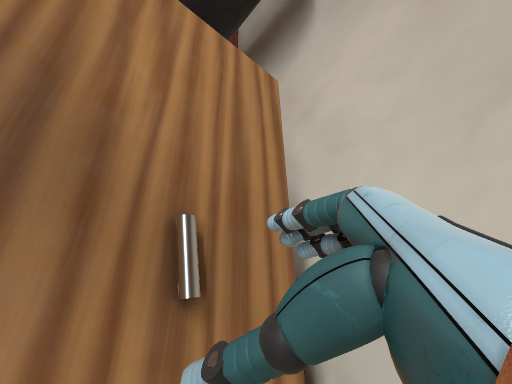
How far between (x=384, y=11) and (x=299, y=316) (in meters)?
1.46

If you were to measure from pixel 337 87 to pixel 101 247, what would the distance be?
1.22 metres

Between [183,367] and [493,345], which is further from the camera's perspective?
[183,367]

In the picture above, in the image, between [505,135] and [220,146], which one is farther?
[505,135]

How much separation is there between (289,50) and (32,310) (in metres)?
1.80

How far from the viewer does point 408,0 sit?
1093 millimetres

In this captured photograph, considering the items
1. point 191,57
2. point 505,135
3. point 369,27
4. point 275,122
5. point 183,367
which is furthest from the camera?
point 369,27

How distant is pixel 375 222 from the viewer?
8.8cm

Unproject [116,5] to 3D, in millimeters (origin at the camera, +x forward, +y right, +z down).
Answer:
(396, -201, -269)

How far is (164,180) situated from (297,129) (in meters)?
1.11

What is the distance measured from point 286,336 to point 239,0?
1.71 m

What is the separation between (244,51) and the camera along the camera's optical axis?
224.5 centimetres

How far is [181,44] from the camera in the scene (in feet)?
1.51

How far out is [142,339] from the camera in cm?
24.6

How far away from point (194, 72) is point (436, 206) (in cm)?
71.6

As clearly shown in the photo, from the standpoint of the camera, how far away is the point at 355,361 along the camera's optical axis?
0.78 meters

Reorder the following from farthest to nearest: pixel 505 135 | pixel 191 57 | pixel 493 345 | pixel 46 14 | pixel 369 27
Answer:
1. pixel 369 27
2. pixel 505 135
3. pixel 191 57
4. pixel 46 14
5. pixel 493 345

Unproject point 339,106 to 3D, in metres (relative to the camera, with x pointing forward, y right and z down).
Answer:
(1.185, 0.361, -0.370)

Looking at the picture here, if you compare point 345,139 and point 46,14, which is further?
point 345,139

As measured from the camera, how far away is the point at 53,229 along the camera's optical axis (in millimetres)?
235

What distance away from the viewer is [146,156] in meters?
0.33

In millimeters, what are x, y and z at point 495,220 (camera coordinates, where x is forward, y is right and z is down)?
(652, 570, 68)

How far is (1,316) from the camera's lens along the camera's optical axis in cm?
19.3
